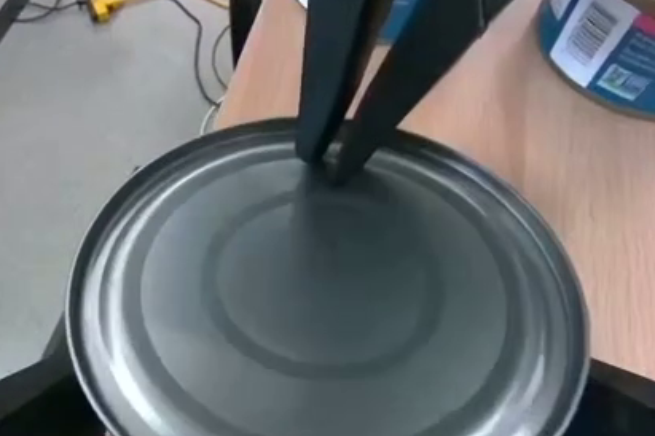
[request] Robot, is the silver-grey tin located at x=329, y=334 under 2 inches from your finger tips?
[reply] Yes
